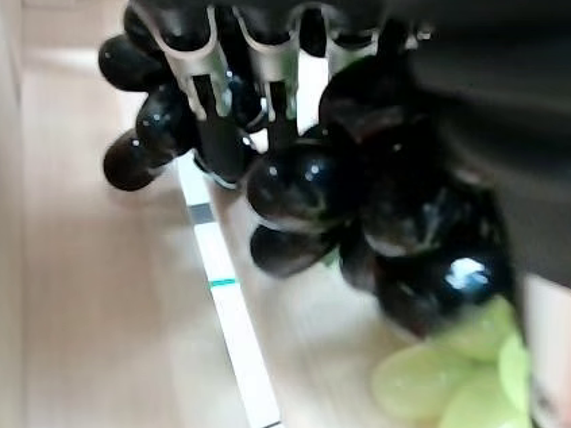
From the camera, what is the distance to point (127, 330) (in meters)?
0.163

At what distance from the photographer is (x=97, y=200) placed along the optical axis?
0.198 meters

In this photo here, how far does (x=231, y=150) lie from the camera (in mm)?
154

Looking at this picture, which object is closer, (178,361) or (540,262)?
(540,262)

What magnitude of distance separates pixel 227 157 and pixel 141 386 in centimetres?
8.6

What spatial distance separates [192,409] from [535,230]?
0.127 m

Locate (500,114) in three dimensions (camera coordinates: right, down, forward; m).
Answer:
(0.029, -0.013, 0.055)

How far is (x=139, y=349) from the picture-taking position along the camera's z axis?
15.8cm

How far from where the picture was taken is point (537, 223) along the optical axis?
61mm

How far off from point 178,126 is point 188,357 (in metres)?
0.082

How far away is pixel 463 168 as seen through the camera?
0.092 meters

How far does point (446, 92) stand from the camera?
6.0 cm

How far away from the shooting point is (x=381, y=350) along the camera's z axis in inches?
5.90

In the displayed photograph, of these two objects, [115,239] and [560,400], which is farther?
[115,239]

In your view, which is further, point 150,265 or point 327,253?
point 150,265

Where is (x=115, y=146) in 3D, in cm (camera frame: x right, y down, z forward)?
(-6.6, -2.6, 17.8)

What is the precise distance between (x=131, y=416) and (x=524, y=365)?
0.126 m

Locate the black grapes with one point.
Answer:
(296, 181)
